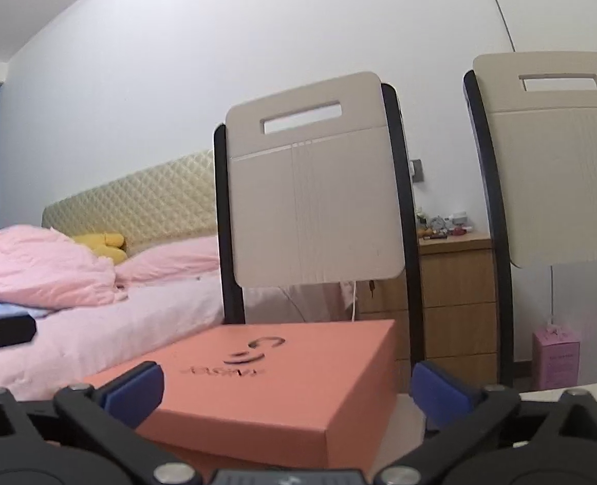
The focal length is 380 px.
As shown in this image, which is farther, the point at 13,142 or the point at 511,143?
the point at 13,142

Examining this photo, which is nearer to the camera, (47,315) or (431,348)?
(47,315)

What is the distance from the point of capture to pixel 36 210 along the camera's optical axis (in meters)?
2.074

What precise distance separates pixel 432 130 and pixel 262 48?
794mm

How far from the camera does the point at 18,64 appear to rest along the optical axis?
2204 mm

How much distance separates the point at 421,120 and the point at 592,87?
2.905 feet

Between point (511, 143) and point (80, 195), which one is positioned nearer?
point (511, 143)

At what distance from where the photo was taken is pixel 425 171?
4.292 ft

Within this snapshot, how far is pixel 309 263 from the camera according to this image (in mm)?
586

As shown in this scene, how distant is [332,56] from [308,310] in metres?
1.028

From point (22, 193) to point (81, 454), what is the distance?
2.830 m

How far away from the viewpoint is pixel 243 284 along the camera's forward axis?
0.630 meters

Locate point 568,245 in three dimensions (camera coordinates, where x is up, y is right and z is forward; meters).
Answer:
(0.003, 0.370, 0.431)

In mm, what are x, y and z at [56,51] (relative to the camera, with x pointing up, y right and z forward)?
(1355, -1627, 2006)

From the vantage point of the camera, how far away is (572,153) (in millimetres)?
431

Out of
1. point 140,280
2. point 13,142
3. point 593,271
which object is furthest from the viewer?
point 13,142

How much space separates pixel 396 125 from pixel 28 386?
1.906ft

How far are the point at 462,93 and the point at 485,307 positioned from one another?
0.805 m

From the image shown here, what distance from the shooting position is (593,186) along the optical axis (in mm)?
418

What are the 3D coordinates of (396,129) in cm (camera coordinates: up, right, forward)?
(16.7, 14.4, 53.7)

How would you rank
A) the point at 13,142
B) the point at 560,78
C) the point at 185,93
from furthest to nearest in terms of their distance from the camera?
1. the point at 13,142
2. the point at 185,93
3. the point at 560,78

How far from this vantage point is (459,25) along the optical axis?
1218mm

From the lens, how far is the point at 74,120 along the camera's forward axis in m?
1.919
